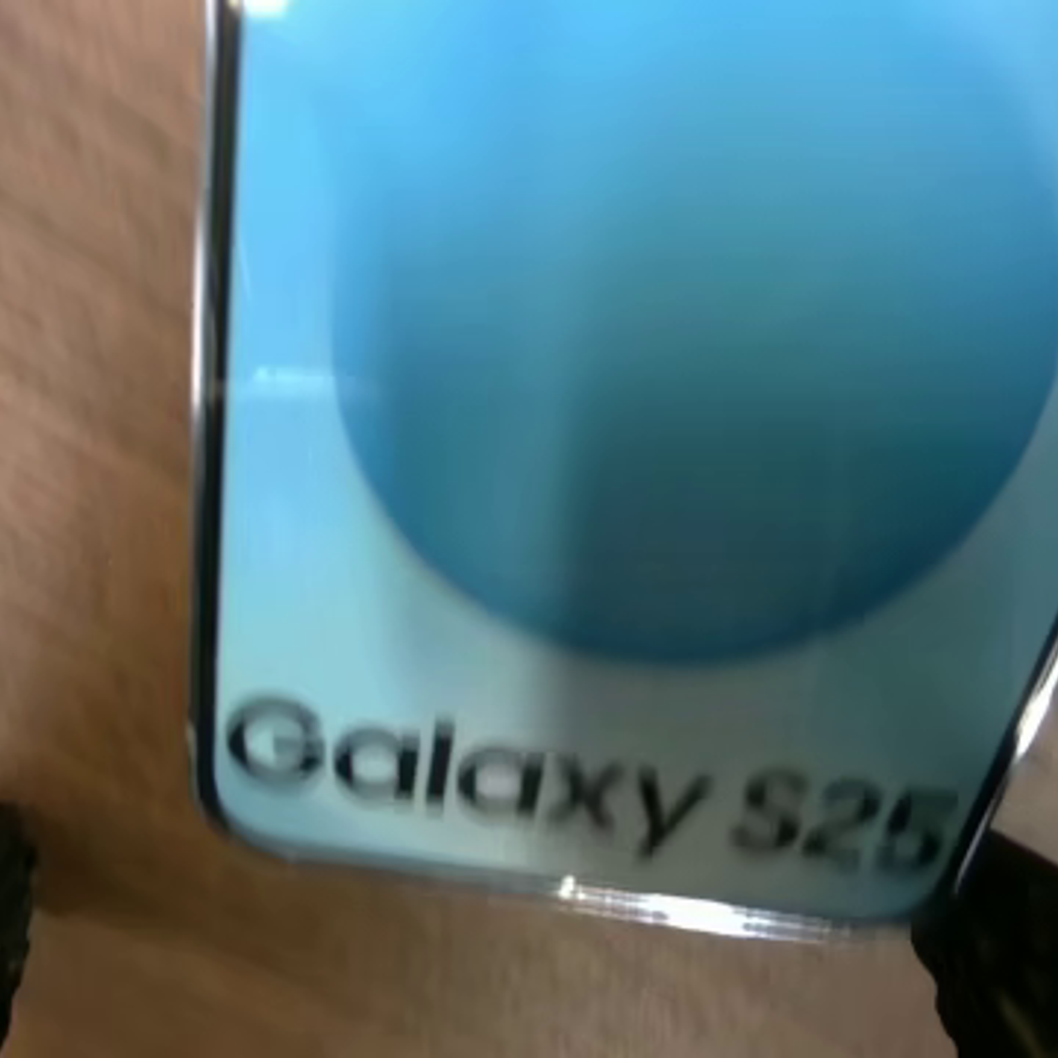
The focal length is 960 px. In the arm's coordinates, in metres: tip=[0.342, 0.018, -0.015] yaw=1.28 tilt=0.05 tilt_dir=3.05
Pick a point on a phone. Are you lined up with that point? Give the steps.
Phone: at (712, 292)
Where the gripper would land: (479, 869)
Offset right in the image ≈ 0.016 m
Offset up in the image ≈ 0.057 m
Image right, in the arm's axes = (cos(yaw), sin(yaw)) = (cos(1.28), sin(1.28)) = (0.287, 0.958)
Image up, in the arm's axes = (-sin(yaw), cos(yaw)) = (-0.958, 0.287)
Move = offset right × image right + offset up × image up = 0.016 × (0.287, 0.958) + 0.057 × (-0.958, 0.287) = (-0.050, 0.032) m
Goal = tip + move = (0.342, 0.018) + (-0.050, 0.032) = (0.292, 0.050) m
Distance to move = √((-0.050)² + 0.032²) = 0.059 m
Lined up (within 0.02 m)? 0.059 ≥ 0.02, so no
